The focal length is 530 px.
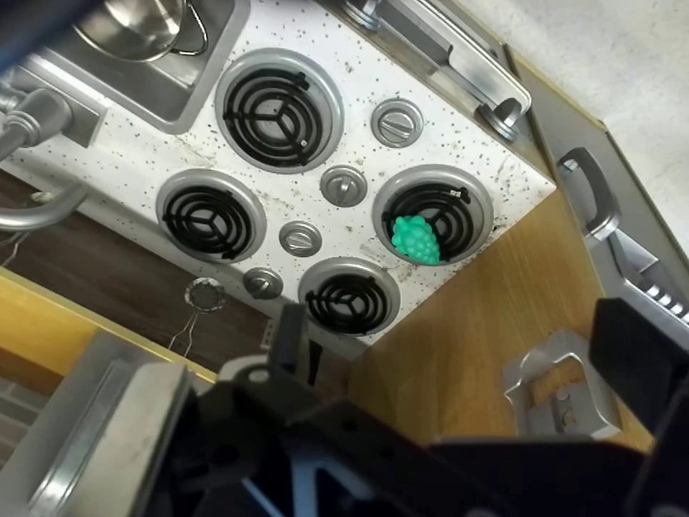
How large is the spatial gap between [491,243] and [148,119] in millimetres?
406

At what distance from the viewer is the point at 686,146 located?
3.582 ft

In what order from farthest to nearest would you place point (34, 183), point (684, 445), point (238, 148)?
point (34, 183) > point (238, 148) > point (684, 445)

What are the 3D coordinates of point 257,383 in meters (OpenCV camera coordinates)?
(-0.018, 0.026, 0.111)

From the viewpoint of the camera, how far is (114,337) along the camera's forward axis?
1.491 feet

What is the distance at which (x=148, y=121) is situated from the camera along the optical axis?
0.575 m

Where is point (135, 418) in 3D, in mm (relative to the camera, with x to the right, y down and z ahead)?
(-39, 30, 100)

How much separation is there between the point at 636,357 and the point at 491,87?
1.857 ft

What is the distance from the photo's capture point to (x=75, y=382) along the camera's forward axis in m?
0.408

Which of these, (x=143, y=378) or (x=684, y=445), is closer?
(x=684, y=445)

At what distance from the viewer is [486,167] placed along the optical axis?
1.810 feet

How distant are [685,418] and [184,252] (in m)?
0.661

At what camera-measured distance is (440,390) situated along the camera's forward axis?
1.804 ft

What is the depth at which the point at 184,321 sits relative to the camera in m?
0.667

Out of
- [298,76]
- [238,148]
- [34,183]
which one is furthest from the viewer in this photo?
[34,183]

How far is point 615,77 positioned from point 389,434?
1155 mm

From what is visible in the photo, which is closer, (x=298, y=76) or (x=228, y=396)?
(x=228, y=396)

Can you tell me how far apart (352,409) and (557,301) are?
0.417 meters

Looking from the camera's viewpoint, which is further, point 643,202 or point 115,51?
point 643,202

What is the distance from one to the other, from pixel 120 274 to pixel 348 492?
646 mm

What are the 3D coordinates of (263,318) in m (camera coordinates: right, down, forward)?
(-0.113, 0.085, 0.745)

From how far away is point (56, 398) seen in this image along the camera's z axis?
390mm

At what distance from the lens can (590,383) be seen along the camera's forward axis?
0.377 metres
